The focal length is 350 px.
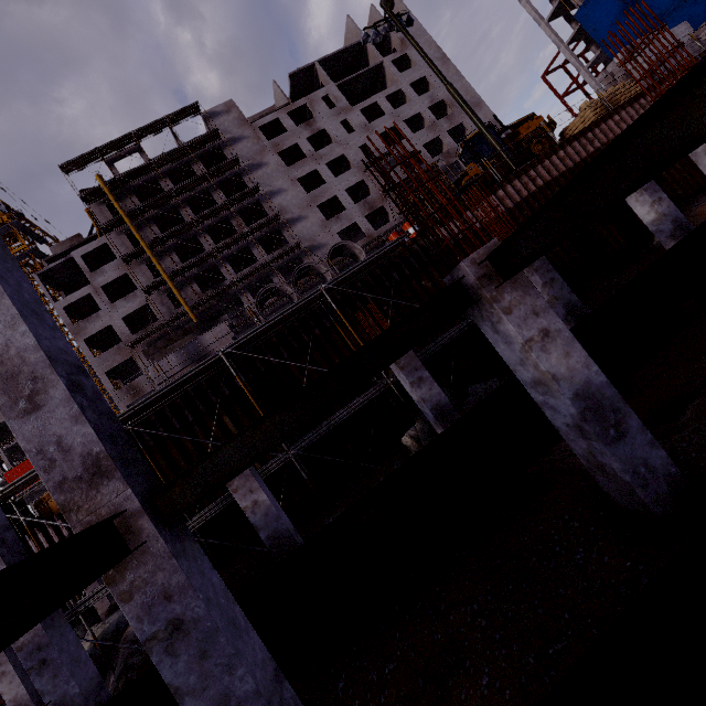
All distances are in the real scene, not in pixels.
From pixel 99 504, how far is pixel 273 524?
5.38 meters

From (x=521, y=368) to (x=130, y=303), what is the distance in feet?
133

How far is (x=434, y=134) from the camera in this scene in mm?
44562

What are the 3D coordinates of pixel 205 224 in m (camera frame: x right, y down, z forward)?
(-16.15, -14.10, 38.72)

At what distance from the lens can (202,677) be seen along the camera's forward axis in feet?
10.7

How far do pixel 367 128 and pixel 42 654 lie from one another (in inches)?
1980

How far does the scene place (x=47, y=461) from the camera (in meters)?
3.43

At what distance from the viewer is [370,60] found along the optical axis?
157 feet

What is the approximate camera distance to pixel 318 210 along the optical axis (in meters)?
40.7

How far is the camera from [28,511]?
21.0 m

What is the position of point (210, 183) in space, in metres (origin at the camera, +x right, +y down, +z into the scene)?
(-16.05, -19.02, 39.66)

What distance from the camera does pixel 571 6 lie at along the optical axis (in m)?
45.3

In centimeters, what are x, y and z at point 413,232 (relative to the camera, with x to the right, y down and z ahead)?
(268, -538, 1573)

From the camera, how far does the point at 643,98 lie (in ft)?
59.4

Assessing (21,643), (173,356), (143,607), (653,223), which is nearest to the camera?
(143,607)

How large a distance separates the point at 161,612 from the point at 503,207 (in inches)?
688

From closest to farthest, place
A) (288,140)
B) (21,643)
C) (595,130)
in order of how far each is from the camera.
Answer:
(21,643), (595,130), (288,140)

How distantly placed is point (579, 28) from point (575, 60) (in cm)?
305

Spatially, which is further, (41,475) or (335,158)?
(335,158)

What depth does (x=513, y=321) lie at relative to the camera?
4.31 meters

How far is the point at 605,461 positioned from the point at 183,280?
40.1m

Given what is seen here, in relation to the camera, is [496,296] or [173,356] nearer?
[496,296]

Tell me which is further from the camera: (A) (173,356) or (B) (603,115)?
(B) (603,115)
